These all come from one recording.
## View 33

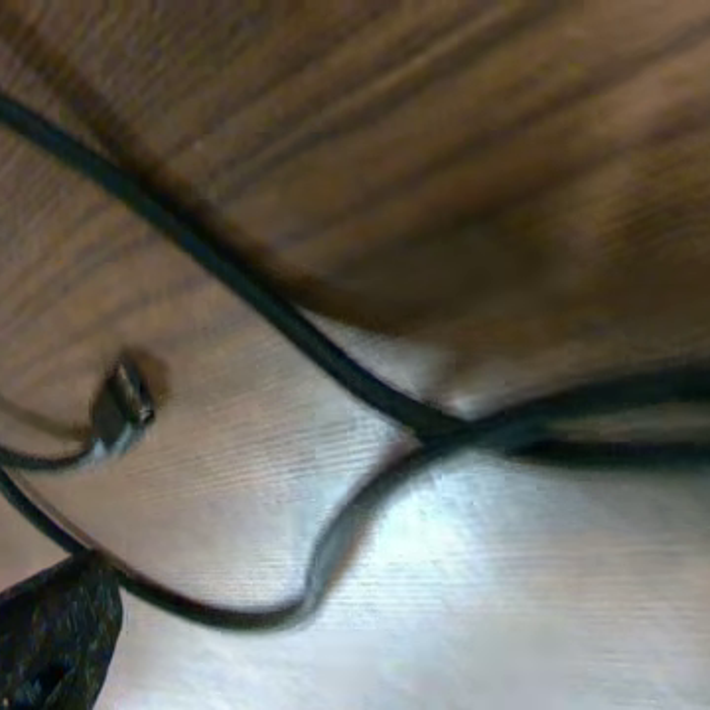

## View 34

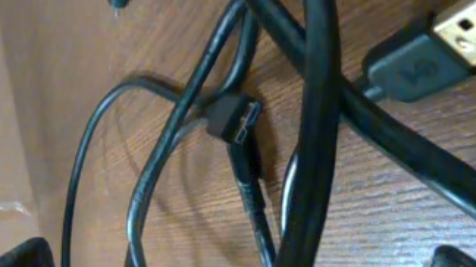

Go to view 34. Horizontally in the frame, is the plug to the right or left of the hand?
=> right
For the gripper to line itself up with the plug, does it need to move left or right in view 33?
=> left
